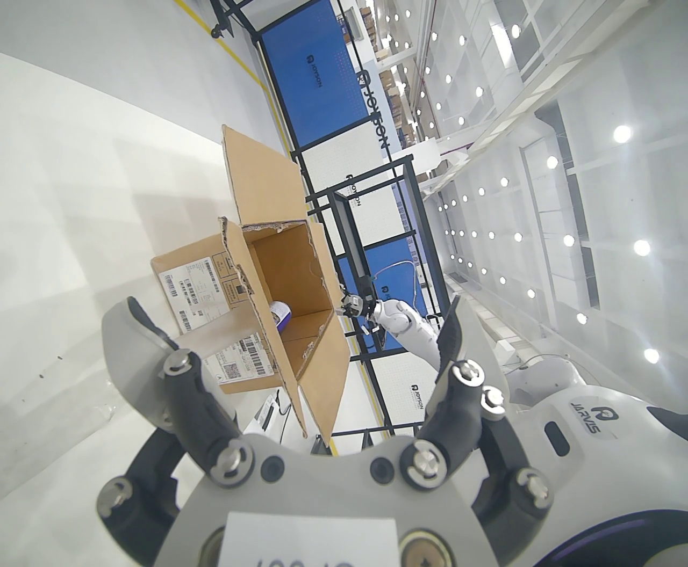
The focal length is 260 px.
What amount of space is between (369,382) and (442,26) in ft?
19.590

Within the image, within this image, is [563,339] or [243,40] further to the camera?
[563,339]

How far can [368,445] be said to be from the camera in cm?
168.1

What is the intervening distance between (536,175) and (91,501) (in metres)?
5.755

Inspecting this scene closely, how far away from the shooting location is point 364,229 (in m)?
3.274

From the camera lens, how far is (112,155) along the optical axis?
1.138 ft

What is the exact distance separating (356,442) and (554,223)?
455.1 cm

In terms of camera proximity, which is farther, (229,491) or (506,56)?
(506,56)

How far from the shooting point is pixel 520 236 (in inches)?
185.07

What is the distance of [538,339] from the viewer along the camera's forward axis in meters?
4.706

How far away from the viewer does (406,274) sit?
3.283 metres

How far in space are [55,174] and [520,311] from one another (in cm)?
663.3

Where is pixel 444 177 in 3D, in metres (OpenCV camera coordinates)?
(2.445, -2.324, 5.345)

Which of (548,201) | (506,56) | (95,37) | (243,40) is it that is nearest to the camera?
(95,37)

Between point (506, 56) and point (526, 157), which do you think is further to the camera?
point (526, 157)

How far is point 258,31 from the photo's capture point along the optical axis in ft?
9.805

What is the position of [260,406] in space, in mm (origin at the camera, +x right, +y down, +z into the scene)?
(-136, 235, 508)

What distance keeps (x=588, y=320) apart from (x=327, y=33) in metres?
5.560

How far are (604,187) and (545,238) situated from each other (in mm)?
1268

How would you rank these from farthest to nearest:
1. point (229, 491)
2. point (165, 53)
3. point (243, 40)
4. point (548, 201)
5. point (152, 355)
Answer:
point (548, 201) → point (243, 40) → point (165, 53) → point (152, 355) → point (229, 491)

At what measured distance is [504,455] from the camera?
7.1 centimetres

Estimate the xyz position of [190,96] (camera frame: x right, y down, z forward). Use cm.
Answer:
(-91.3, -126.0, 162.0)

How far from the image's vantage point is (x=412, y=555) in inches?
1.86
